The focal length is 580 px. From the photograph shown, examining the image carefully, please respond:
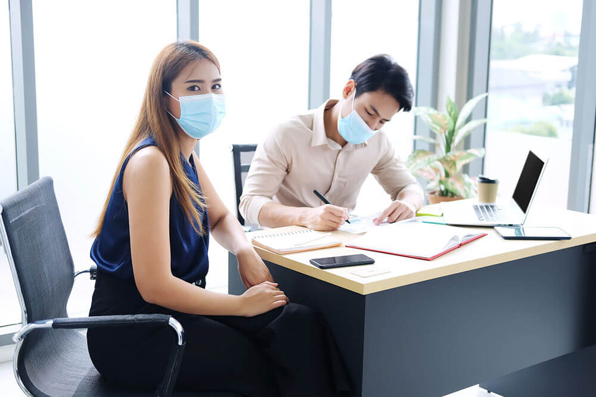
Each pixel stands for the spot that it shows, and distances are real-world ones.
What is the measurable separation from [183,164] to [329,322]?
22.7 inches

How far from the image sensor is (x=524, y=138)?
3920mm

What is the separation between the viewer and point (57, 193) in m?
2.91

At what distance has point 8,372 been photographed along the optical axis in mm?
2492

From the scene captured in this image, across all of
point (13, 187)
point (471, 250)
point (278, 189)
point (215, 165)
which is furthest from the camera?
point (215, 165)

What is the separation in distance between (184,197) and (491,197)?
1.21 meters

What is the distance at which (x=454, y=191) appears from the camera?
12.4 ft

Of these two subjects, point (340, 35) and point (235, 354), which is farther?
point (340, 35)

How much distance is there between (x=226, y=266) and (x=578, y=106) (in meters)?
2.33

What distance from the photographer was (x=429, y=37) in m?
4.25

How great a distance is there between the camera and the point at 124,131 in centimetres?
306

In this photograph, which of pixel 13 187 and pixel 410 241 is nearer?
pixel 410 241

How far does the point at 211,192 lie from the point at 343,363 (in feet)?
2.24

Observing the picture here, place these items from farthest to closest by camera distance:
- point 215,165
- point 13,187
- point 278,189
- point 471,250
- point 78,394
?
point 215,165, point 13,187, point 278,189, point 471,250, point 78,394

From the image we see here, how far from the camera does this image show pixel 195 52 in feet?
5.16

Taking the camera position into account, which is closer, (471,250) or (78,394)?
(78,394)

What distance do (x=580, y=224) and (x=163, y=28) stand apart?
7.48 ft

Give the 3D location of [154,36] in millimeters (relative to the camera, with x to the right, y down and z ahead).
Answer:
(-762, -862, 3098)

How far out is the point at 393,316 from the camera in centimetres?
143

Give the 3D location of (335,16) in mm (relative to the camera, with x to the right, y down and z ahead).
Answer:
(252, -1213, 3875)

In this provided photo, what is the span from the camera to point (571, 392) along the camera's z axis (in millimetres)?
2145

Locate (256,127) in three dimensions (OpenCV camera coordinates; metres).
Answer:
(-0.26, -0.46, 3.72)

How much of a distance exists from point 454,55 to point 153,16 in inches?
85.6
